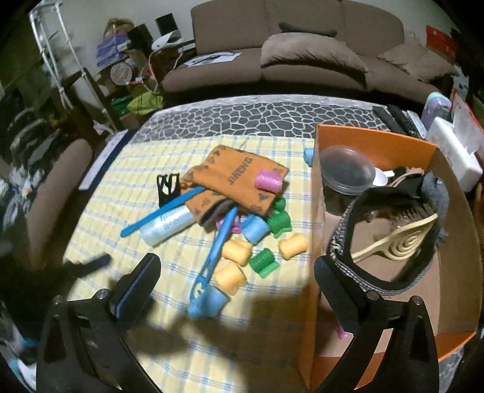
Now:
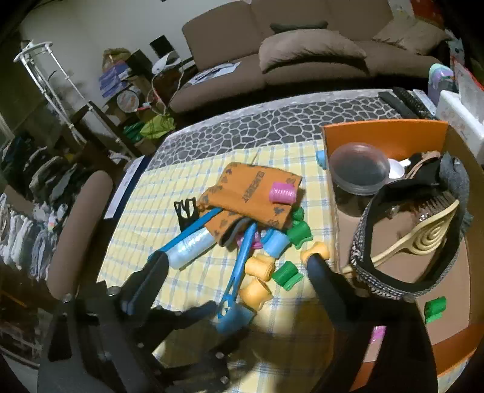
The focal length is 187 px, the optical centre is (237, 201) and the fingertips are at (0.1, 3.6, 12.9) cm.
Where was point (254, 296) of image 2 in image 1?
[229, 280]
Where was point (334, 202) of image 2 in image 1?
[319, 196]
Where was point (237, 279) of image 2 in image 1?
[213, 262]
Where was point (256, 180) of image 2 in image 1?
[243, 165]
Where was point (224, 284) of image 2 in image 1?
[198, 265]
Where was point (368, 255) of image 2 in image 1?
[348, 250]
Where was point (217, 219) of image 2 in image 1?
[200, 198]
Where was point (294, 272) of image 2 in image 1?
[271, 260]
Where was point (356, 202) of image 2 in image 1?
[337, 201]
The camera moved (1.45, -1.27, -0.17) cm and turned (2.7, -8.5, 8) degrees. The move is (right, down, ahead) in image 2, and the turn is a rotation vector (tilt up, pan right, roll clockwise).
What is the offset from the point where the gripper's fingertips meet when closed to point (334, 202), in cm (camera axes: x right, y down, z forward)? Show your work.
Match in image 1: (319, 196)
Lens distortion: too large to triangulate
Depth ≈ 15.2 cm
Right of the camera ≈ 8.7 cm
Down from the camera ≈ 0.2 cm
Offset = (right, down, depth) - fingertips = (8.7, 0.2, 15.2) - (0.1, 3.6, 12.9) = (8.6, -3.4, 2.3) cm
Between the fingers? no
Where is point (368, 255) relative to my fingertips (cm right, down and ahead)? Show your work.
Match in image 1: (348, 250)
Lens distortion: too large to triangulate
Depth ≈ 13.7 cm
Right of the camera ≈ 12.2 cm
Down from the camera ≈ 5.1 cm
Offset = (right, down, depth) - fingertips = (12.2, 5.1, 13.7) - (0.1, 3.6, 12.9) = (12.1, 1.5, 0.8) cm
Between the fingers? no
